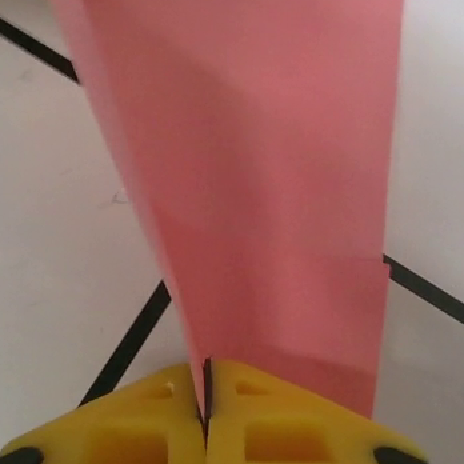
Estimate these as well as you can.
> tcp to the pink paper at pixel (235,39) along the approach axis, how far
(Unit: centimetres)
5.2 cm.
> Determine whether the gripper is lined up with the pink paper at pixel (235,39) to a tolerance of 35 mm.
Nope.
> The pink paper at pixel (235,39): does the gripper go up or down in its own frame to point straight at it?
Up.
